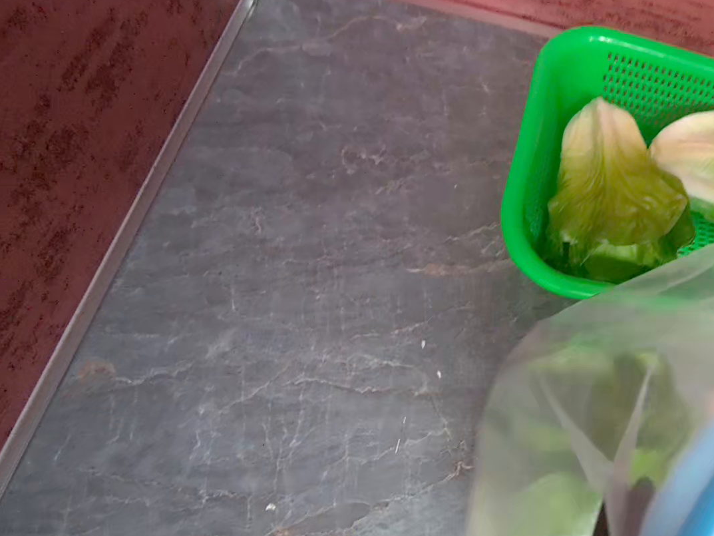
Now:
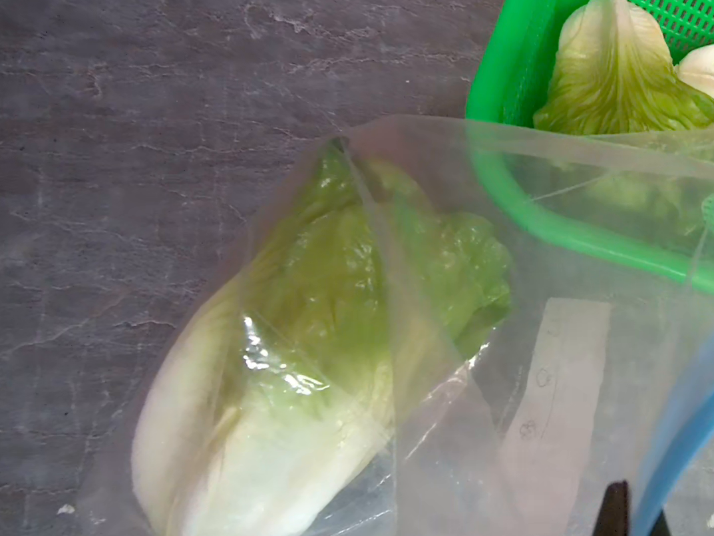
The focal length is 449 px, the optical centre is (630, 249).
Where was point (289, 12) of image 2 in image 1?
[370, 150]
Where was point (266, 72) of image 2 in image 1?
[360, 196]
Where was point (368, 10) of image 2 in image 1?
[423, 138]
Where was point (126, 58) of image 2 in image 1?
[272, 202]
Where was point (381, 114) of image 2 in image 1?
[439, 213]
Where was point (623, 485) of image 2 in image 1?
on the gripper
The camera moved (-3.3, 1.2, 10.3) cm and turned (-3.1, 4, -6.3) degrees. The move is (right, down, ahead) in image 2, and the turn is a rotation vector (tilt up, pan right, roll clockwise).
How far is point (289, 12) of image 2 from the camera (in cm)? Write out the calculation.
Match in image 1: (370, 150)
Lens distortion: small, but non-square pixels can throw off triangulation
Depth ≈ 31.8 cm
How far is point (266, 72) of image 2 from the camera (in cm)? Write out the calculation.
Match in image 1: (360, 196)
Lens distortion: small, but non-square pixels can throw off triangulation
Depth ≈ 30.1 cm
